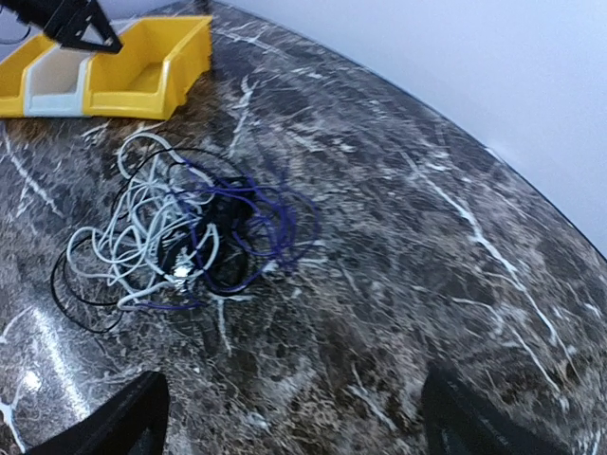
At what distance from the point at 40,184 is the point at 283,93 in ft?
1.062

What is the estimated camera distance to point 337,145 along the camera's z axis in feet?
1.143

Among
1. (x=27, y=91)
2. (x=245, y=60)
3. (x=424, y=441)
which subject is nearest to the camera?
(x=424, y=441)

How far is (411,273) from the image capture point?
0.870 feet

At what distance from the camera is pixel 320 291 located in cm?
25.2

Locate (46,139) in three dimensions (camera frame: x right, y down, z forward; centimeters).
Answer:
(-33.1, -11.8, 33.7)

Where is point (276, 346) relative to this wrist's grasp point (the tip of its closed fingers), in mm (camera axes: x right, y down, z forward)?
(-13, 33, 131)

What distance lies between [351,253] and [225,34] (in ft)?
1.553

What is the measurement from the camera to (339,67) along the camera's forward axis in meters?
0.454

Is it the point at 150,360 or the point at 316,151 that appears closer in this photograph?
the point at 150,360

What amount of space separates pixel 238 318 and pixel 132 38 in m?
0.407

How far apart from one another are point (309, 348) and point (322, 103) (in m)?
0.298

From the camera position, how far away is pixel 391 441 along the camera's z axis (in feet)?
0.618

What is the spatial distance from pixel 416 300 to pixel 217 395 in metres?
0.172

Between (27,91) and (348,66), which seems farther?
(348,66)

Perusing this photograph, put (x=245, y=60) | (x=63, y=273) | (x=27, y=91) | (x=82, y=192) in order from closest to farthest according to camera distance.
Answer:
(x=63, y=273)
(x=82, y=192)
(x=27, y=91)
(x=245, y=60)

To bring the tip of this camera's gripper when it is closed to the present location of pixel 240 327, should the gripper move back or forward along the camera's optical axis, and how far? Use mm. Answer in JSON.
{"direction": "forward", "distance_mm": 137}

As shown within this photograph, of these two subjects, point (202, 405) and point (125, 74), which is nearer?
point (202, 405)

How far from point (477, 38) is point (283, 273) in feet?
1.247

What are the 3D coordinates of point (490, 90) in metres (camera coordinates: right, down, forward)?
(0.262, -0.184, 0.353)

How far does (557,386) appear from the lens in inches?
8.09

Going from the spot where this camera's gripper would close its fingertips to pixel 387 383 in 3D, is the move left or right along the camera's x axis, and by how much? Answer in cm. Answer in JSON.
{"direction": "right", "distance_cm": 6.7}

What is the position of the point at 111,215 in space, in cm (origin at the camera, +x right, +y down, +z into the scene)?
(-17.5, -1.2, 27.8)

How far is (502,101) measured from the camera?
0.350 meters

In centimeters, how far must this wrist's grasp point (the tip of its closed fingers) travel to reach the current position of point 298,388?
13.0

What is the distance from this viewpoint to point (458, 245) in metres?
0.285

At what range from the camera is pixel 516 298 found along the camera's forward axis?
0.255 metres
